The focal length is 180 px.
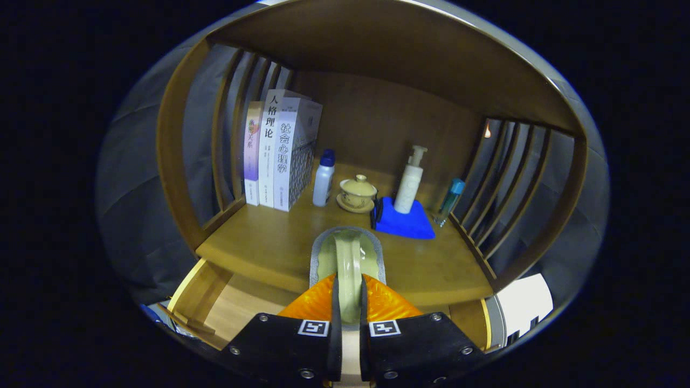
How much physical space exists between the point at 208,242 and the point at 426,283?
36.0cm

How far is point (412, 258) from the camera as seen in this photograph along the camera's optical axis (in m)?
0.28

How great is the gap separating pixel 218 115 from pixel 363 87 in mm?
326

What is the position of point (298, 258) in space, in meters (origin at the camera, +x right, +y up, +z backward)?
(-0.076, -0.098, -0.244)

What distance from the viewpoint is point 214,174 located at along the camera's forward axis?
0.22m

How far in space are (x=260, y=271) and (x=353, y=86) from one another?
467mm

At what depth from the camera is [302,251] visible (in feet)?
0.84

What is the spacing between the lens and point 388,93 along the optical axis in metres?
0.34

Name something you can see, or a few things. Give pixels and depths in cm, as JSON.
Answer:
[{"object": "saucer", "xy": [358, 210], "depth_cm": 37.5}, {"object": "wooden countertop", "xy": [269, 242], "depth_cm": 25.7}, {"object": "folded blue cloth", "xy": [405, 223], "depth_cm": 34.9}, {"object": "spines", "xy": [277, 148], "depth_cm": 27.3}, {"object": "teal cap", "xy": [457, 187], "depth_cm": 35.2}, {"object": "blue cap", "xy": [327, 159], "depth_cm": 33.2}]

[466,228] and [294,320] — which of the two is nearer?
[294,320]

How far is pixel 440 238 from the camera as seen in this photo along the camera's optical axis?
35.1 centimetres

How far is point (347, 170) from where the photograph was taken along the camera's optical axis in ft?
1.49

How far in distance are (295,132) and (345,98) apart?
19.8cm

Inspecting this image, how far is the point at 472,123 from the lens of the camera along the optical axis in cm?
34.4

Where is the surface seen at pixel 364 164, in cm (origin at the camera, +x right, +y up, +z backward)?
(3.8, 10.7, -44.4)

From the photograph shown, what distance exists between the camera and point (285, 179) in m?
0.30

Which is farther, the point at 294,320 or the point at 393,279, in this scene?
the point at 393,279

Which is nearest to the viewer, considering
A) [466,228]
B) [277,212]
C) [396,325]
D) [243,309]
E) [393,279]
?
[396,325]
